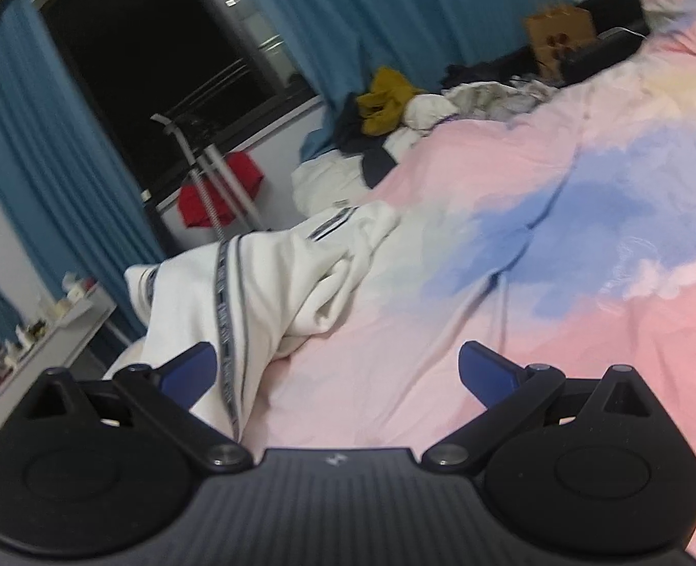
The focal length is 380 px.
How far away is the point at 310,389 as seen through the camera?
34.3cm

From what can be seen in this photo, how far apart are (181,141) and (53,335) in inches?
38.22

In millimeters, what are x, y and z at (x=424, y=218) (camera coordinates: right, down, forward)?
(98, -82, 477)

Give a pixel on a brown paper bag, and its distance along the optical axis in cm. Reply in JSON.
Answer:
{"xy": [559, 35], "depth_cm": 110.3}

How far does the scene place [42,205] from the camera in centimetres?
138.6

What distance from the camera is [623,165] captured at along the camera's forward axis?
336mm

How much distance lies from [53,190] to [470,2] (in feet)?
6.576

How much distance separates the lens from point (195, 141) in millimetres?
1240

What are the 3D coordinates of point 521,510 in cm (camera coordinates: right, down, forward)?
(2.7, 3.5, 4.7)

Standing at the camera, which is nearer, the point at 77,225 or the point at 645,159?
the point at 645,159

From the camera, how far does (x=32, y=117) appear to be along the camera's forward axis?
1219 mm

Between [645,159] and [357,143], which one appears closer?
[645,159]

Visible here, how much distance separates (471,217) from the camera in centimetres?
41.9

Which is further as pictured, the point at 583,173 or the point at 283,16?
the point at 283,16

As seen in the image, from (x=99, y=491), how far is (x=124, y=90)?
6.457ft

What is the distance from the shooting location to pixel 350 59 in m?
1.205

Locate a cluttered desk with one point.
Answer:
(31, 344)

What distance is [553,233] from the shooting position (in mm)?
336

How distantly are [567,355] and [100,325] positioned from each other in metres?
1.852
